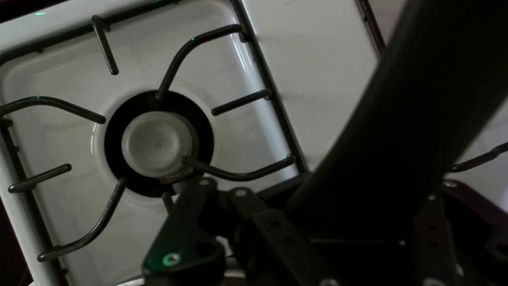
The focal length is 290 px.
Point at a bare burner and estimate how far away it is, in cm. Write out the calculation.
Pixel: (158, 143)
Edge pixels: (148, 177), (174, 112)
Apparent span = √((174 - 148)² + (177 - 112)²) = 70 px
Physical span ≈ 6.3 cm
Distance from the camera = focal length · physical span / apparent span = 290 · 6.3 / 70 = 26.1 cm
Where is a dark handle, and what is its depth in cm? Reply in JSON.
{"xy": [412, 107], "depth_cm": 7.0}
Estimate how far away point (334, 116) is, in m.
0.266
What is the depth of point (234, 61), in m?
0.282
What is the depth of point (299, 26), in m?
0.267
